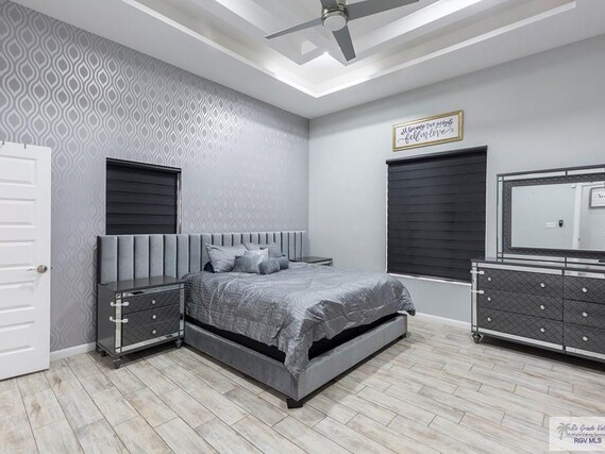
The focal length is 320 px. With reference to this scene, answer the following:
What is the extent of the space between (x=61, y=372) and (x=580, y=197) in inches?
217

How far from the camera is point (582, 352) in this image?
3.18 m

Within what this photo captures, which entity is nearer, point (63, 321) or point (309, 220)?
point (63, 321)

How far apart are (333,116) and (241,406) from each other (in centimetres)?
485

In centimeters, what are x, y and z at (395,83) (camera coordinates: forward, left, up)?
(460, -129, 202)

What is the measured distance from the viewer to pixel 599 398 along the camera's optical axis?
2.69 m

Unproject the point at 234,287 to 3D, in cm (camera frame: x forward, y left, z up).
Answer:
(316, 68, -60)

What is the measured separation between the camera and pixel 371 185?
5.33 m

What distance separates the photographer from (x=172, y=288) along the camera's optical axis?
133 inches

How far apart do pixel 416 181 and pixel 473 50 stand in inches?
68.4

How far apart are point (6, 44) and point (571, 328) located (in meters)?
5.91

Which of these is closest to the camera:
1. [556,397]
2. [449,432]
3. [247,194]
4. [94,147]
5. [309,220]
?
[449,432]

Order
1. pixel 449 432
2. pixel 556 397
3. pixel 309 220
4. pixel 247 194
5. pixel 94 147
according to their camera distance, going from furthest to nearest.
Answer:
pixel 309 220 > pixel 247 194 > pixel 94 147 > pixel 556 397 > pixel 449 432

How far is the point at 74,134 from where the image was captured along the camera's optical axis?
320 cm

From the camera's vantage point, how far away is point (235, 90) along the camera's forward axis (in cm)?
476

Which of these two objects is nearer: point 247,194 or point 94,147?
point 94,147

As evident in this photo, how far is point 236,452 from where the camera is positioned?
1.94 m

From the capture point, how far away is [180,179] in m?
4.14

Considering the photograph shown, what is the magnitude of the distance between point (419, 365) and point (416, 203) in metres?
2.41

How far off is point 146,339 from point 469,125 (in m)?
4.67

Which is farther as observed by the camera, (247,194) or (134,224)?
(247,194)

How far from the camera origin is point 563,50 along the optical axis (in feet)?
12.3

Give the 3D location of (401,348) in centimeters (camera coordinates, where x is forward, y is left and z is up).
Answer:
(367, -110, -136)
